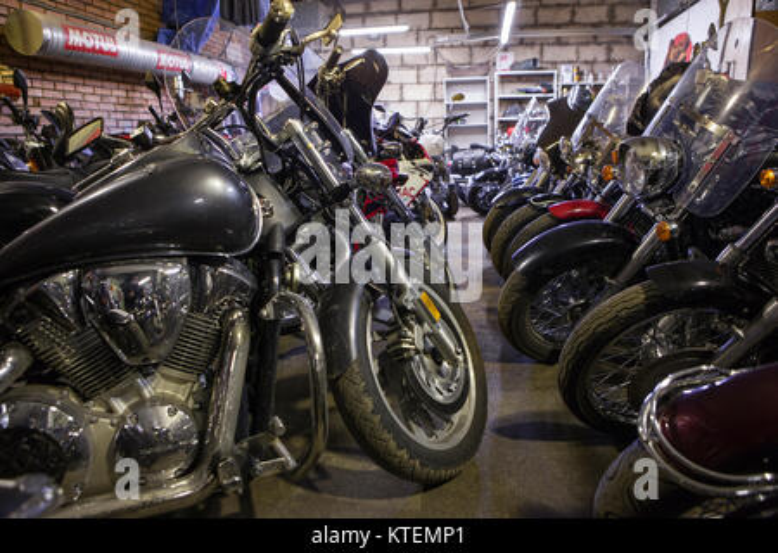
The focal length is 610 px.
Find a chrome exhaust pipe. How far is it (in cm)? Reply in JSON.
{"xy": [210, 450], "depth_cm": 144.1}
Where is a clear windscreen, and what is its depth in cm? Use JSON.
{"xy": [611, 108], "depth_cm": 304.9}
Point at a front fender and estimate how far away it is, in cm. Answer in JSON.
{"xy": [573, 247], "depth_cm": 218.9}
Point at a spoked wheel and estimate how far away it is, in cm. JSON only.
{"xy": [414, 393], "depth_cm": 175.2}
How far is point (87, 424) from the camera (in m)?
1.401
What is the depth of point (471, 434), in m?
1.800
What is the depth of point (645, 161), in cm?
196.0
